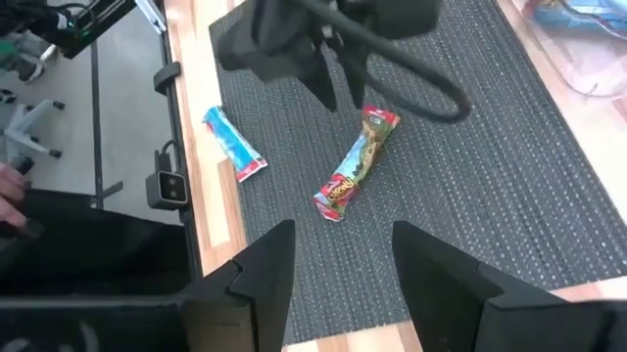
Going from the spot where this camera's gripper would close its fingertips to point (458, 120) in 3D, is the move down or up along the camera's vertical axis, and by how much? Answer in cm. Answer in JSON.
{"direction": "up", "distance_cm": 7.7}

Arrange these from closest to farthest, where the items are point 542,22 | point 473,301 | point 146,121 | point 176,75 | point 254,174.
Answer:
point 473,301 < point 542,22 < point 254,174 < point 176,75 < point 146,121

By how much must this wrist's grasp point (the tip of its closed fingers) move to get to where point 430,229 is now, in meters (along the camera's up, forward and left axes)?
(-0.032, 0.204, -0.104)

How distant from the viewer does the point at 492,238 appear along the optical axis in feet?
0.950

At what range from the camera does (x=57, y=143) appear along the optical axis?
230.2 cm

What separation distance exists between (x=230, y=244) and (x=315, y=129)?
0.607 feet

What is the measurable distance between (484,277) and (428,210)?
0.865 feet

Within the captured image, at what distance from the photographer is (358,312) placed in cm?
32.7

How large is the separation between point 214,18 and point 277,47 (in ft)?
1.260

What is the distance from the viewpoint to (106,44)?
7.529ft

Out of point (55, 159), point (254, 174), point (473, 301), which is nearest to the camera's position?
point (473, 301)

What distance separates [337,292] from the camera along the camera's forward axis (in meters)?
0.341

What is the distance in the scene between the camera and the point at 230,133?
0.429m

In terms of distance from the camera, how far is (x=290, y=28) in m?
0.199

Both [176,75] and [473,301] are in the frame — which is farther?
[176,75]

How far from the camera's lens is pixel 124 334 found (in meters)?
0.036

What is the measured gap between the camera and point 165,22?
57.4cm

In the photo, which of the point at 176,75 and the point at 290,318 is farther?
the point at 176,75

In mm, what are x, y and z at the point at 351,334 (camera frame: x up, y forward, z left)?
(-161, 326, -37)

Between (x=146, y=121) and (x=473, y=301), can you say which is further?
(x=146, y=121)

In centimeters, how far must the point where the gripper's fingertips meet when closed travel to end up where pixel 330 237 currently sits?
25.2

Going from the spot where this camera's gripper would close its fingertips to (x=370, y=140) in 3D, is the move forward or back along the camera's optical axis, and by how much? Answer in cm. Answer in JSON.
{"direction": "forward", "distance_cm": 22.2}

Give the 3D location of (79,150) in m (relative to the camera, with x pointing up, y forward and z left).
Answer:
(0.192, 2.154, 1.607)

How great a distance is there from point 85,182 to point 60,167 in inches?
14.26

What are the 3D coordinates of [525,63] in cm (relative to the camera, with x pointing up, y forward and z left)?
(11.2, 30.7, -20.5)

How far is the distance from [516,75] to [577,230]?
0.152m

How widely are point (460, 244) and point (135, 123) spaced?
2097 millimetres
